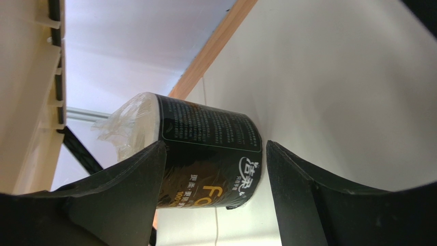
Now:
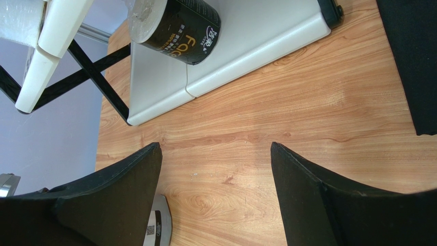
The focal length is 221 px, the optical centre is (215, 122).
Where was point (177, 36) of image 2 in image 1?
[187, 193]
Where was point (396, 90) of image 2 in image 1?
out of view
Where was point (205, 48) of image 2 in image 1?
[241, 192]
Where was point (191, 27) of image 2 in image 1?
[210, 172]
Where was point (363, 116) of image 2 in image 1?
out of view
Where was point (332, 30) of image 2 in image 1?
out of view
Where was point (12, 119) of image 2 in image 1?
hidden
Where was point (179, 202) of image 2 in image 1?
out of view
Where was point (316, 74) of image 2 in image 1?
out of view
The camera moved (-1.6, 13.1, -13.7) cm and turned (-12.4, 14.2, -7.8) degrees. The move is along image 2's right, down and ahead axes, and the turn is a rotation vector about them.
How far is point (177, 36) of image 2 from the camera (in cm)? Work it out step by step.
In image 1: (187, 193)
Lens distortion: small
Without the rotation = (187, 193) rotated by (12.4, -14.2, 7.8) degrees = (124, 138)
Disparity in y = 138 - 36 = 102 px
Pixels from centre = 138 - 122 = 16 px
Depth = (focal length * move down - pixels from centre * move ahead) / disparity = (221 * 13.1 - 16 * (-13.7)) / 102 = (2895.1 - (-219.2)) / 102 = 3114.3 / 102 = 30.5 cm
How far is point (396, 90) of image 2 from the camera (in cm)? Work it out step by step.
In image 1: out of view, so can't triangulate
Depth by eye ~ 19.8 cm
